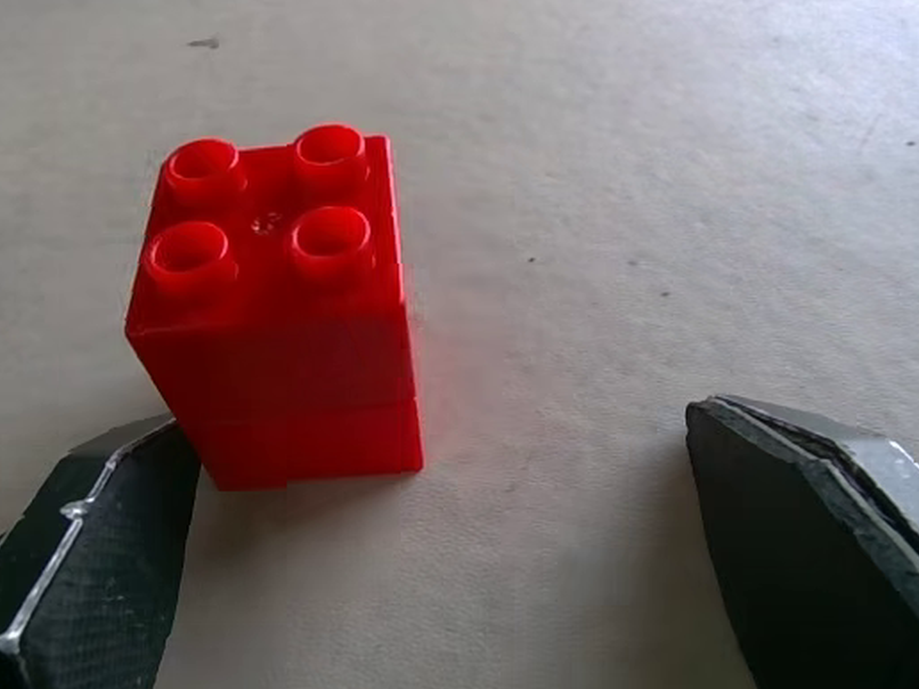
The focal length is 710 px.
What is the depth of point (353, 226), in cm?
7.9
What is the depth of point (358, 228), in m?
0.079
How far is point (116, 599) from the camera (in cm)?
7.1
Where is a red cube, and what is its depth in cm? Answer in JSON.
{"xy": [268, 323], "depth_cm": 7.8}
